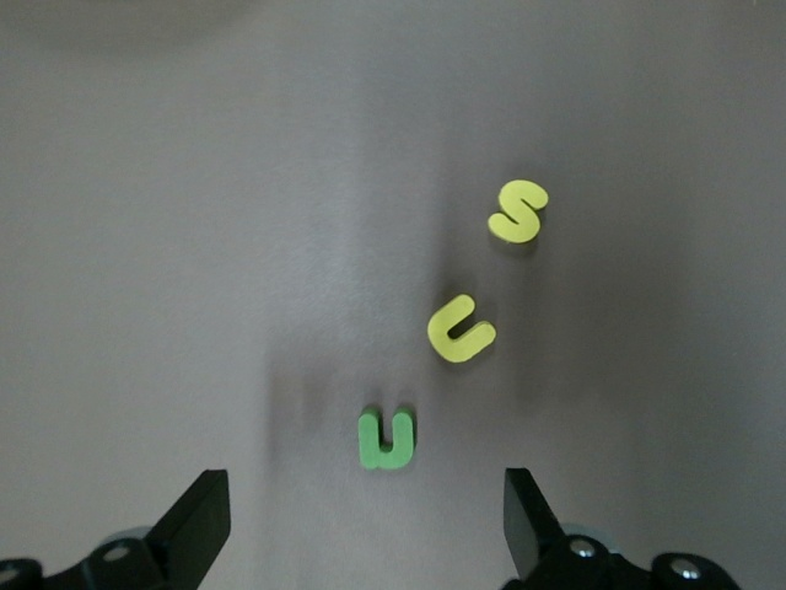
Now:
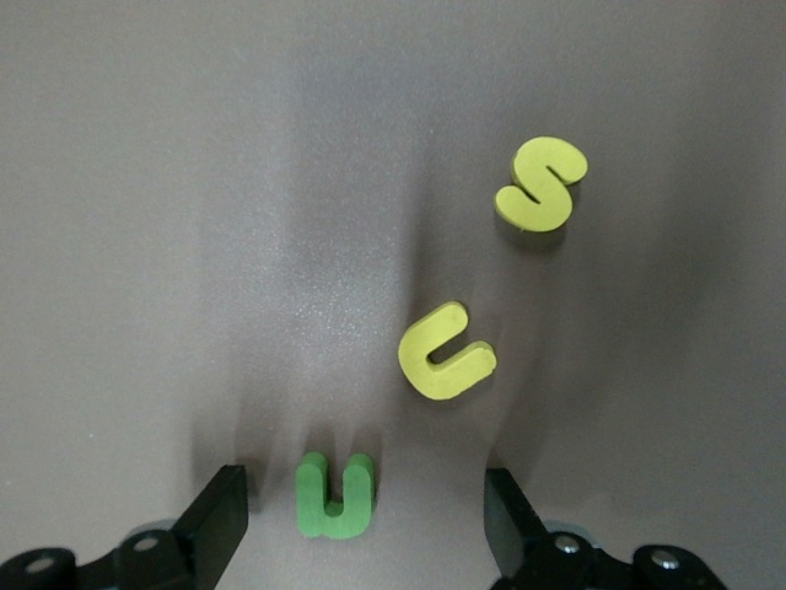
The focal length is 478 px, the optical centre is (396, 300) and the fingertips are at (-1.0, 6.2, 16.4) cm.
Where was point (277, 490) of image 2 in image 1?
[344, 434]
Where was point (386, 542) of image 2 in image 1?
[425, 472]
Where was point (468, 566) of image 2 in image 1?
[485, 487]
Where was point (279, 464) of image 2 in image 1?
[345, 414]
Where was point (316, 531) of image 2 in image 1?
[374, 464]
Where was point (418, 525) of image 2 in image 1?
[448, 458]
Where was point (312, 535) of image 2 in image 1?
[371, 467]
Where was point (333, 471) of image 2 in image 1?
[384, 420]
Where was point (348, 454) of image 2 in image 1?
[394, 406]
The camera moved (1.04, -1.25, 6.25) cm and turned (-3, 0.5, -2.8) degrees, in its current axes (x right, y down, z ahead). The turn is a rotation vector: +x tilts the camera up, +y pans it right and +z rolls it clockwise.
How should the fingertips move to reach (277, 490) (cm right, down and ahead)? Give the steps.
Match in image 1: (344, 434)
Lens distortion: small
Without the rotation = (344, 434) rotated by (3, -0.5, 2.8) degrees = (335, 405)
Shift in y = 405 - 490 = -85 px
Pixels from centre = 405 - 300 = 105 px
Depth = (focal length · move down - pixels from centre · move ahead) / shift = (478 · (-1.25) - 105 · 6.25) / (-85) = (-597.5 - 656.25) / (-85) = -1253.75 / (-85) = 14.8 cm
Right of the camera = (x - centre x) · depth / focal length = (277 - 396) · 14.8 / 478 = -3.7 cm
Down from the camera = (y - centre y) · depth / focal length = (490 - 300) · 14.8 / 478 = 5.9 cm
From the fingertips = (right, down, depth) - fingertips = (-3.7, 5.9, 14.8) - (-1.0, 6.2, 16.4) = (-2.7, -0.3, -1.6) cm
Between the fingers? maybe
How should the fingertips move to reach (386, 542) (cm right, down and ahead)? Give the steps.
Match in image 1: (425, 472)
Lens distortion: small
Without the rotation = (425, 472) rotated by (3, -0.5, 2.8) degrees = (413, 445)
Shift in y = 445 - 542 = -97 px
Pixels from centre = 445 - 300 = 145 px
Depth = (focal length · move down - pixels from centre · move ahead) / shift = (478 · (-1.25) - 145 · 6.25) / (-97) = (-597.5 - 906.25) / (-97) = -1503.75 / (-97) = 15.5 cm
Right of the camera = (x - centre x) · depth / focal length = (386 - 396) · 15.5 / 478 = -0.3 cm
Down from the camera = (y - centre y) · depth / focal length = (542 - 300) · 15.5 / 478 = 7.8 cm
From the fingertips = (right, down, depth) - fingertips = (-0.3, 7.8, 15.5) - (-1.0, 6.2, 16.4) = (0.7, 1.6, -0.9) cm
Between the fingers? maybe
